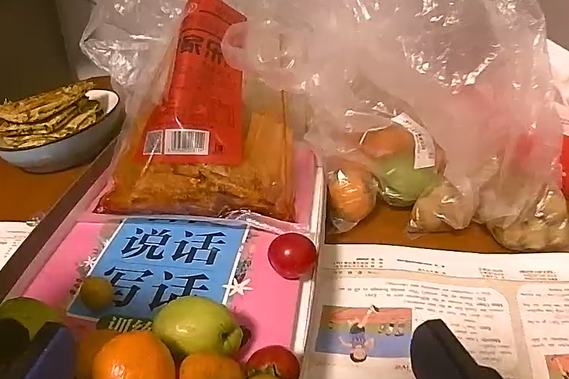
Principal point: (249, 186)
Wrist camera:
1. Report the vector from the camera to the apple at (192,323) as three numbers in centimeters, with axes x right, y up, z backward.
(-2.9, -6.3, -21.5)
